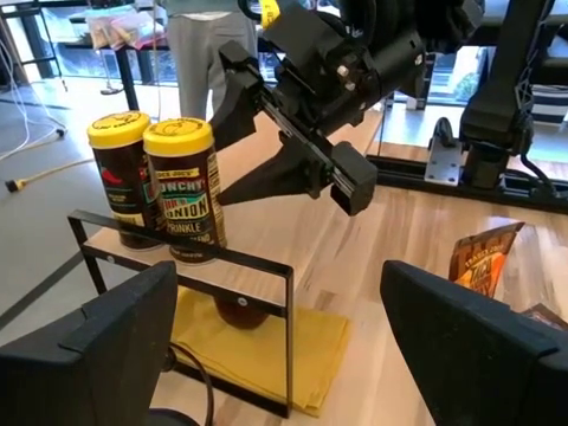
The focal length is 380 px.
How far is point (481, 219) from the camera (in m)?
0.57
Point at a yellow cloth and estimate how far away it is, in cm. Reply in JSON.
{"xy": [240, 354], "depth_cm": 40.3}
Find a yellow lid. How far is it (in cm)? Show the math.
Location: (180, 136)
Opposite edges: (145, 141), (212, 133)
Span in pixels = √((212 - 145)² + (141 - 133)²) = 67 px
Actual span ≈ 4.7 cm
Depth = focal length · actual span / span in pixels = 380 · 4.7 / 67 = 26.7 cm
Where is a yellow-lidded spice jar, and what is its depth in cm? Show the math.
Location: (114, 131)
Opposite edges: (117, 114), (132, 223)
Span in pixels = √((132 - 117)² + (223 - 114)²) = 110 px
Actual span ≈ 8.6 cm
Depth = focal length · actual span / span in pixels = 380 · 8.6 / 110 = 29.7 cm
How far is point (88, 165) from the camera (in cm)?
259.0
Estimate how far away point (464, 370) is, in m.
0.07
